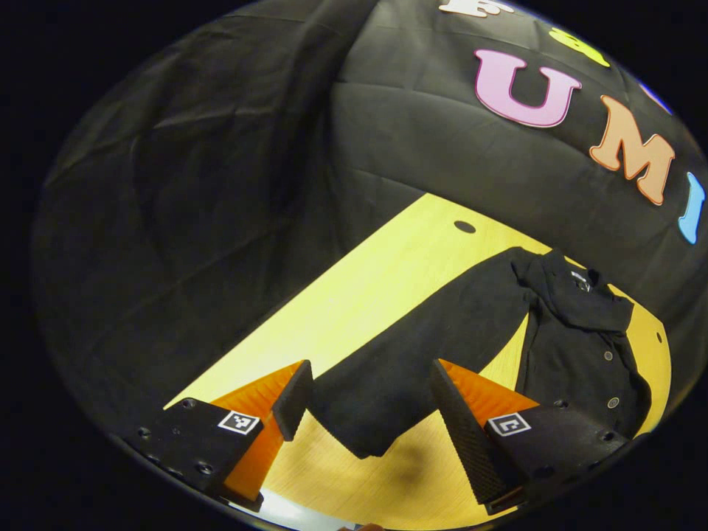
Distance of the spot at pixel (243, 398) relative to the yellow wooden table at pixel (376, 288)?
I get 0.22 m.
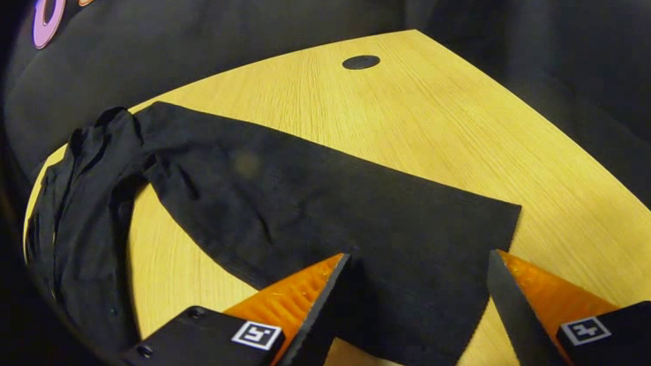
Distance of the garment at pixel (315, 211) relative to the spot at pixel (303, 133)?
I get 0.11 m.
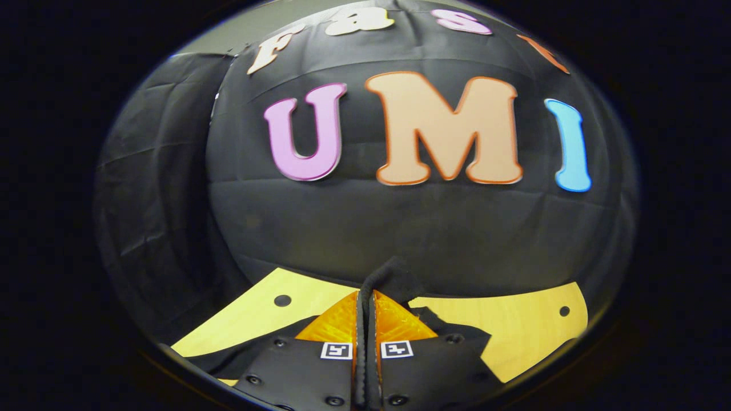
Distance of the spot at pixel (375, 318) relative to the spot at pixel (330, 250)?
I get 0.49 m.
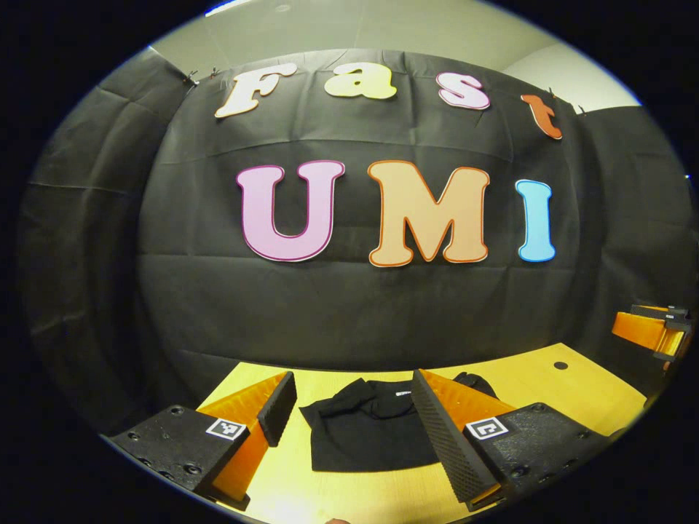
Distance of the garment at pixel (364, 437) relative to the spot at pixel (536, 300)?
I get 0.70 m.
